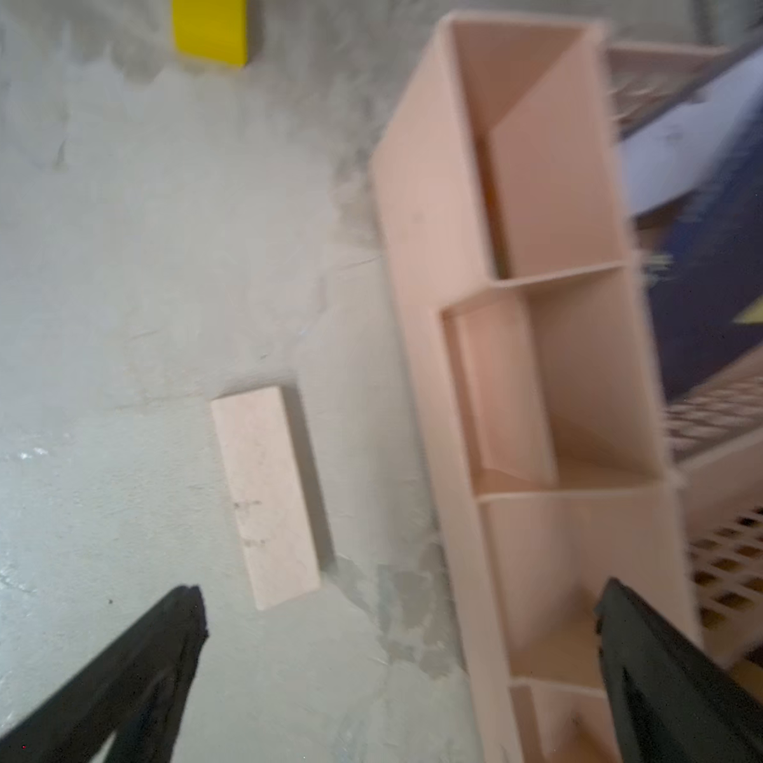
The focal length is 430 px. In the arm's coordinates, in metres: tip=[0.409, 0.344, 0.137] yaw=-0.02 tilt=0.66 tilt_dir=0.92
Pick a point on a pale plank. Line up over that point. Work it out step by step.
Pale plank: at (268, 505)
Going straight down, the gripper lands at: (304, 509)
Offset right in the image ~ -0.016 m
Offset up in the image ~ 0.003 m
Image right, in the arm's axes = (cos(yaw), sin(yaw)) = (cos(-0.02), sin(-0.02)) = (1.000, -0.020)
Image up, in the arm's axes = (-sin(yaw), cos(yaw)) = (0.020, 1.000)
Move = offset right * image right + offset up * image up = -0.016 * (1.000, -0.020) + 0.003 * (0.020, 1.000) = (-0.016, 0.003) m
Goal = tip + move = (0.409, 0.344) + (-0.016, 0.003) = (0.393, 0.347) m
Length of the move = sqrt((-0.016)**2 + 0.003**2) = 0.016 m
Lined up before moving (within 0.02 m)? 0.016 < 0.02, so yes
